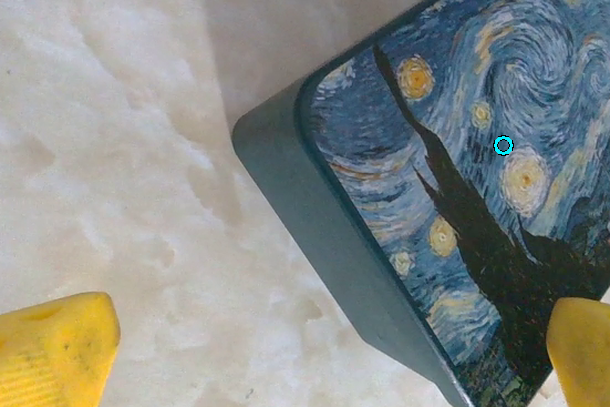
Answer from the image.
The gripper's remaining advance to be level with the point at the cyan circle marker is 6.2cm.
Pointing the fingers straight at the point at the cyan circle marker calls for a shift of 5.6cm right and 1.3cm up.
